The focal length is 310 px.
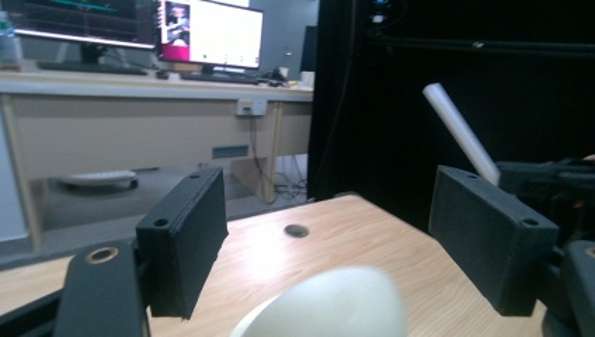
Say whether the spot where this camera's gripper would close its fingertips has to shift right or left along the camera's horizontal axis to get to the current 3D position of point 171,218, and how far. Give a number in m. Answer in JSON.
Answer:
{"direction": "left", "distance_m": 0.038}

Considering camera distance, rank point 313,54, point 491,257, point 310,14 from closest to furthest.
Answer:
point 491,257 < point 313,54 < point 310,14

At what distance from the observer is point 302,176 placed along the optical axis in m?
2.10

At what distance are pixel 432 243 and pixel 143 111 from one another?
4.223 feet

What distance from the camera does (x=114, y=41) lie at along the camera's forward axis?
1503 mm

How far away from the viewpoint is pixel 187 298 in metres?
0.07

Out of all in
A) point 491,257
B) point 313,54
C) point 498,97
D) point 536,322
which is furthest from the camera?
point 313,54

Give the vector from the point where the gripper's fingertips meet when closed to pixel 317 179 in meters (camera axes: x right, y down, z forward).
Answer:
(0.103, 0.050, 1.607)

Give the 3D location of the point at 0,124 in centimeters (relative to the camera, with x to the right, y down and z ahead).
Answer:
(-106.9, -16.0, 109.0)

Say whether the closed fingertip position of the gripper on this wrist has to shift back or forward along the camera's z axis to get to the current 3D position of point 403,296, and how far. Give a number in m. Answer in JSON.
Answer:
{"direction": "forward", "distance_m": 0.356}

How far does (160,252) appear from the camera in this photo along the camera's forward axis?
66mm

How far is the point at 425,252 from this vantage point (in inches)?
23.20

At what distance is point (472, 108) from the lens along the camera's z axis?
46.79 inches

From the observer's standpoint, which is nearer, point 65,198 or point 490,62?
point 490,62

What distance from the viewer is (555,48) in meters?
0.94

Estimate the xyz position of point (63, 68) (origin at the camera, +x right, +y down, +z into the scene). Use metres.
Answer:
(-1.054, -0.453, 1.361)

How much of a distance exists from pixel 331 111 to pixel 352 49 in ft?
1.04

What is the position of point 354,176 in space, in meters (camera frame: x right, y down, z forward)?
(0.336, 0.044, 1.815)

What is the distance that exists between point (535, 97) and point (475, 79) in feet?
0.71

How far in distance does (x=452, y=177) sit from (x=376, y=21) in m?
1.61

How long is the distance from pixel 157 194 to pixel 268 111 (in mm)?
855

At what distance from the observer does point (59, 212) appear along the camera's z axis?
60.91 inches

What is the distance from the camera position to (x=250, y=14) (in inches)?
72.01

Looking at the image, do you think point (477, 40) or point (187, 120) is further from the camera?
point (187, 120)

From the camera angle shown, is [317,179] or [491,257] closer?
[491,257]

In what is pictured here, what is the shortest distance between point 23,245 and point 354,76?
1652mm

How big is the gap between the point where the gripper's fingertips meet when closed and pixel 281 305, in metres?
0.12
